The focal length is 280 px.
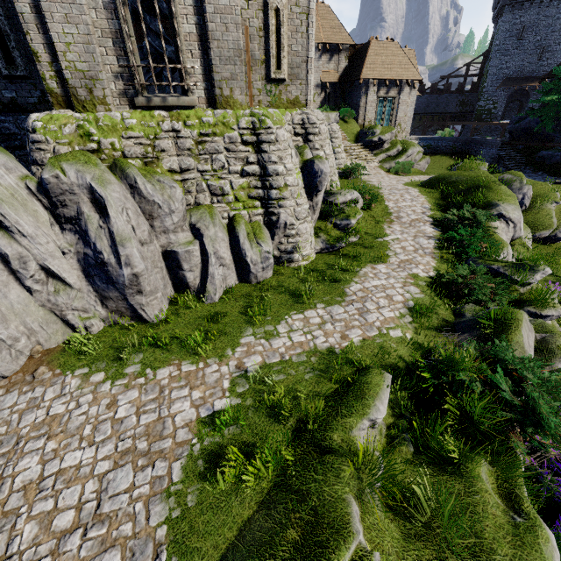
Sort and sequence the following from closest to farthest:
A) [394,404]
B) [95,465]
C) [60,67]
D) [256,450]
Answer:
[256,450]
[95,465]
[394,404]
[60,67]

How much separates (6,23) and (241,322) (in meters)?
11.6

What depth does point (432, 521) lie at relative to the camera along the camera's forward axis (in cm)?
392

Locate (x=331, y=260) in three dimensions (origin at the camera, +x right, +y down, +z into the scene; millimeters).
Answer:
(1988, -765, 10875)

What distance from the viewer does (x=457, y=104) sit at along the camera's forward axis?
4669 cm

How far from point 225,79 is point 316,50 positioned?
24.9 m

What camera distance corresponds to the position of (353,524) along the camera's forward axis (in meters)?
3.61

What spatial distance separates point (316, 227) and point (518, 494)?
31.4 feet

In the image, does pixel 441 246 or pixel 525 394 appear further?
pixel 441 246

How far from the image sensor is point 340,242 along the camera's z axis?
11.7 m

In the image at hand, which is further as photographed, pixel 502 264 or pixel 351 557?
pixel 502 264

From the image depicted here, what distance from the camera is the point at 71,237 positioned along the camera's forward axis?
734cm

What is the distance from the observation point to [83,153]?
7.43 m

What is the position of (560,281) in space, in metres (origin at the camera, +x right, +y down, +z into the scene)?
(12.34, 0.06, 12.36)

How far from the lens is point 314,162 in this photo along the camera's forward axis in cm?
1001

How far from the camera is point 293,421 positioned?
5340 mm

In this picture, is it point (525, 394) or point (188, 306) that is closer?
point (525, 394)

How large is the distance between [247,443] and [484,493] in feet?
12.3

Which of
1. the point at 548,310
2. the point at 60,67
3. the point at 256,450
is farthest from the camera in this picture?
the point at 548,310

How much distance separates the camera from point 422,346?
742cm

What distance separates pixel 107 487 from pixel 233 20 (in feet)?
37.1

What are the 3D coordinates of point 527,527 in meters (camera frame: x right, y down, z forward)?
(3.28, 3.28, 3.73)

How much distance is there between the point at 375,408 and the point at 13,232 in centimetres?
904
